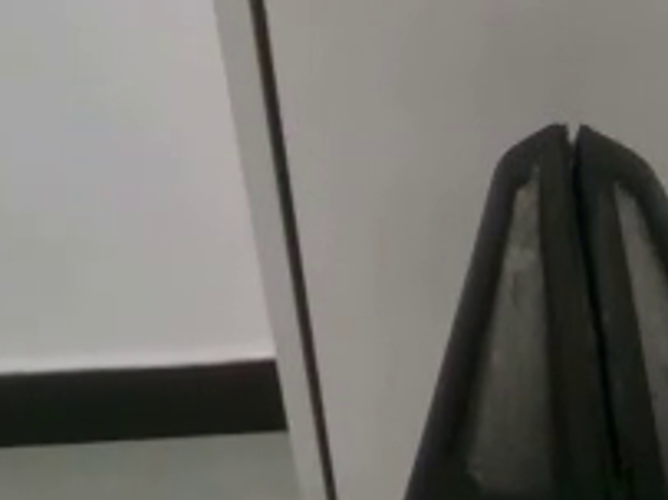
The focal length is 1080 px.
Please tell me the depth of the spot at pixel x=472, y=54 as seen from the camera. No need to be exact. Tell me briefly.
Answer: About 0.24 meters.
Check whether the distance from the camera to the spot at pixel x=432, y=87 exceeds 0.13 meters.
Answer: yes
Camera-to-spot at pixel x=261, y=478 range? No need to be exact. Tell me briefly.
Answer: The camera is 0.67 meters from the spot at pixel x=261, y=478.
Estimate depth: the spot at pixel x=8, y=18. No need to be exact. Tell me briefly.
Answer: About 0.52 meters.
